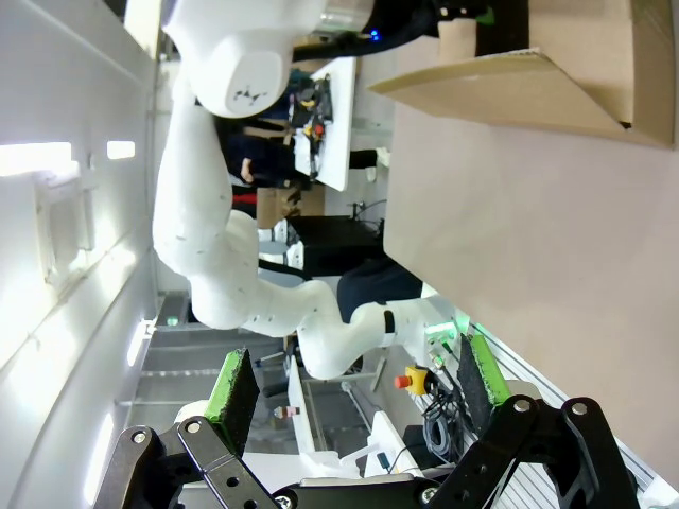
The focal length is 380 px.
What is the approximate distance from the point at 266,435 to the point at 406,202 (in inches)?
145.47

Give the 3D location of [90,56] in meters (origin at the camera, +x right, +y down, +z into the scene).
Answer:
(-2.477, -2.049, 2.885)

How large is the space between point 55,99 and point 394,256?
3.08 m

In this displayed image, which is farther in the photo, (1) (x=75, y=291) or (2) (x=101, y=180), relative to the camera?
(2) (x=101, y=180)

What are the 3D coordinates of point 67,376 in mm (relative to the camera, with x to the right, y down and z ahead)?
(-2194, 920, 2475)

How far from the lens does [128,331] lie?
437.2 centimetres

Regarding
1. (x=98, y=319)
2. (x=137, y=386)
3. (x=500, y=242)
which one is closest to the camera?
(x=500, y=242)

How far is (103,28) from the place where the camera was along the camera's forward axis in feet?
9.99

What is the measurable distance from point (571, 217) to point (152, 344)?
5489 mm

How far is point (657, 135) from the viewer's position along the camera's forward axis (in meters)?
0.26

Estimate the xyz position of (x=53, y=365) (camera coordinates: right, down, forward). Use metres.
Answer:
(-2.156, 0.773, 2.276)

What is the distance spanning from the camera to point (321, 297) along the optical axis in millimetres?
838

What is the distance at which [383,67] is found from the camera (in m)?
3.07

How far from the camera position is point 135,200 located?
4.87 metres

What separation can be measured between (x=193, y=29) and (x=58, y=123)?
3253mm

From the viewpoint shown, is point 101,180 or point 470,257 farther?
point 101,180

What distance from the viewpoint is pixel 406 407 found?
9.847ft

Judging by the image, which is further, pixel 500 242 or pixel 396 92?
pixel 500 242

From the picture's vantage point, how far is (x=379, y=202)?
327.6 cm

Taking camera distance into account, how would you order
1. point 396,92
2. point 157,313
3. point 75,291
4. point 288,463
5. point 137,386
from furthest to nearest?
point 157,313, point 137,386, point 75,291, point 288,463, point 396,92

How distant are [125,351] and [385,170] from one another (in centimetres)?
367.7

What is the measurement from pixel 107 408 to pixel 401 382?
3.63 metres

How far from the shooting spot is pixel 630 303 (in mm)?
347
